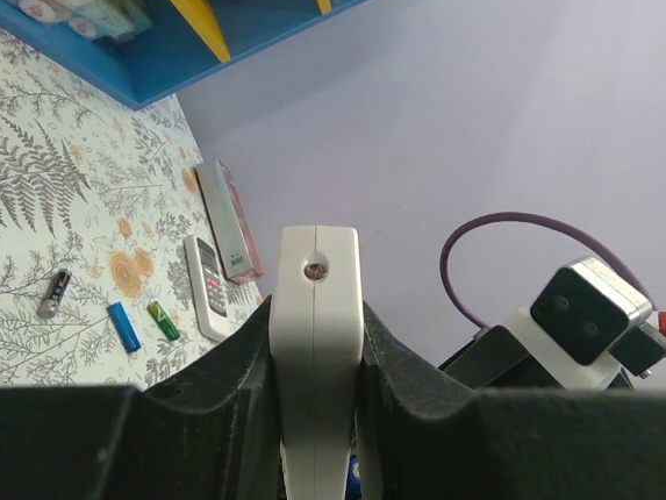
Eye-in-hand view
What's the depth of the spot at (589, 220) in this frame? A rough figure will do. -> Depth: 77 centimeters.
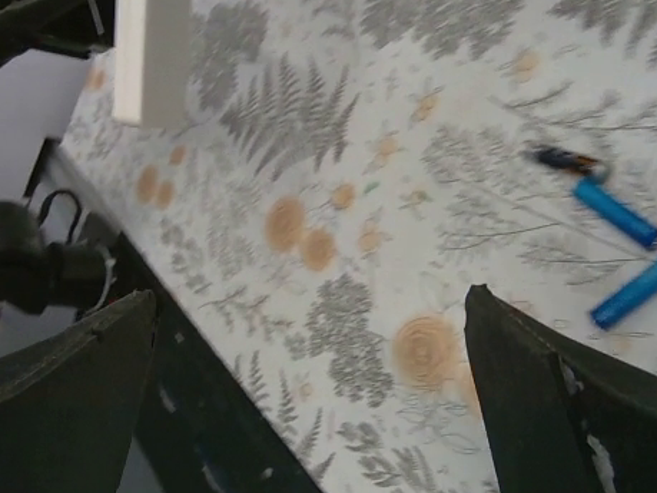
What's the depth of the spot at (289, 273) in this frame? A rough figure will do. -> Depth: 39 centimeters.
